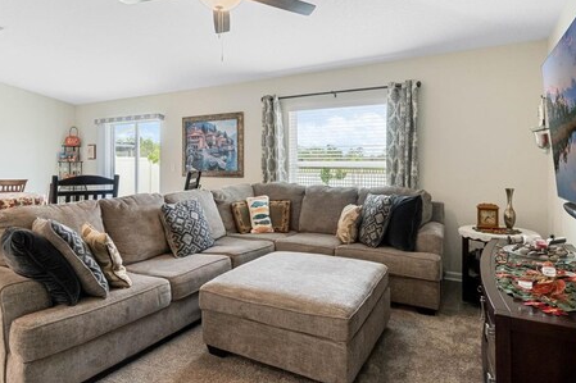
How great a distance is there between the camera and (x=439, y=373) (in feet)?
7.22

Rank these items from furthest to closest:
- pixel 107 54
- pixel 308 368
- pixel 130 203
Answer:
pixel 107 54 → pixel 130 203 → pixel 308 368

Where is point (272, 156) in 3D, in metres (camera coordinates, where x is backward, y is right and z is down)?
(-4.79, -0.21, -0.47)

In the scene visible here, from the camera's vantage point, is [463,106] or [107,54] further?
[107,54]

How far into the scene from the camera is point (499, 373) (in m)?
1.38

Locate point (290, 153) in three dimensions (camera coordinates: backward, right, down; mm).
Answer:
(-4847, 29, -531)

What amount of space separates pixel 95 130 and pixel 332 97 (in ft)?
15.8

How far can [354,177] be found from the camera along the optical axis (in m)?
4.46

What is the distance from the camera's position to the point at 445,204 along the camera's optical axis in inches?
154

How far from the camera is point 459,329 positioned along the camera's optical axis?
2757 mm

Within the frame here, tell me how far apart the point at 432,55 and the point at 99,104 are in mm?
5872

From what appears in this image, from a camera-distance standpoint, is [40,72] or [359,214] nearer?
[359,214]

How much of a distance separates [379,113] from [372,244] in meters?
1.72

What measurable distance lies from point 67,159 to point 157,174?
7.05 feet

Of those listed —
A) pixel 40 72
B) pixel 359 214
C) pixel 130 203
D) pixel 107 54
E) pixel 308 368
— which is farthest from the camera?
pixel 40 72

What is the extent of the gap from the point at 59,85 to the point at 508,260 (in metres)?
6.66

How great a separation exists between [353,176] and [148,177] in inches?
147

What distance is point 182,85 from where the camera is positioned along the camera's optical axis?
17.8 ft

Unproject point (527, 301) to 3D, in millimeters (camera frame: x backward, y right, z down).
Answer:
(-1435, 914, 416)

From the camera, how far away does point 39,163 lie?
6.55m

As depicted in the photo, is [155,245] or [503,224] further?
[503,224]

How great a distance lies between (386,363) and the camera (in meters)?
2.31

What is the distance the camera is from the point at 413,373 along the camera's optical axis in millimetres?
2198
